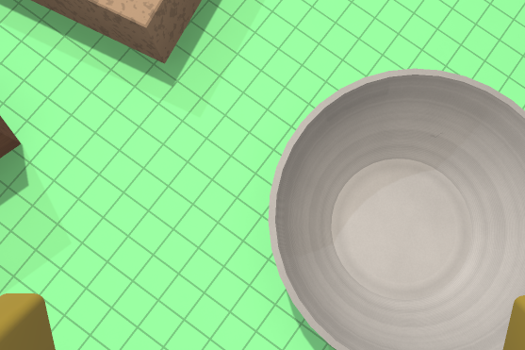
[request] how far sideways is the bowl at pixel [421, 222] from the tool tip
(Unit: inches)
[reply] The horizontal offset in the image from the tool tip to the bowl at pixel [421, 222] is 2.9 inches to the right.
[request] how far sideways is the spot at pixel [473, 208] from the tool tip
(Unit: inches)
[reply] The horizontal offset in the image from the tool tip to the spot at pixel [473, 208] is 4.0 inches to the right.
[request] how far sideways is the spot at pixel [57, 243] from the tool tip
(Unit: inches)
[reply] The horizontal offset in the image from the tool tip to the spot at pixel [57, 243] is 4.6 inches to the left.
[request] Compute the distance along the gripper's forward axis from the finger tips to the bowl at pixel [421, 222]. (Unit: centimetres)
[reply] The remaining forward travel before the fingers are even with the bowl at pixel [421, 222] is 12.2 centimetres.
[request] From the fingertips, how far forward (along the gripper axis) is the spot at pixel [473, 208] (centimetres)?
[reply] Projected onto the approach axis, the distance from the fingertips to the spot at pixel [473, 208] comes to 12.4 centimetres.
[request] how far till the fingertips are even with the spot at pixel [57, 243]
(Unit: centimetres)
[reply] Along where the gripper points, the separation between its tips and the spot at pixel [57, 243] is 11.7 centimetres.
